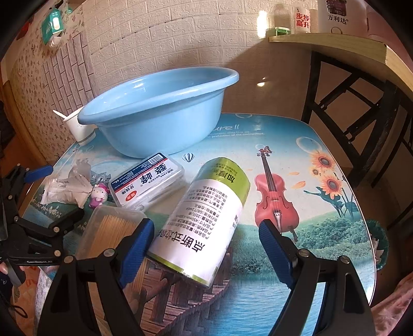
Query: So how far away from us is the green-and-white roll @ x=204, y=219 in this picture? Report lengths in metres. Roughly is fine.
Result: Maybe 0.09m.
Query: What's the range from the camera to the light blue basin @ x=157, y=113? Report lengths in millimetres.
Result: Maybe 141mm.
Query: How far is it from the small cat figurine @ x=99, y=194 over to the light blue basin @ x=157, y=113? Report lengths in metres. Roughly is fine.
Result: Around 0.11m, point to point.
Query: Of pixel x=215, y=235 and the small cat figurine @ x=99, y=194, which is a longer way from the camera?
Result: The small cat figurine @ x=99, y=194 is the more distant one.
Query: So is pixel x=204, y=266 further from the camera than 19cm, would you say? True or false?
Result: False.
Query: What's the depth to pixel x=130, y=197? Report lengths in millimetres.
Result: Depth: 137mm.
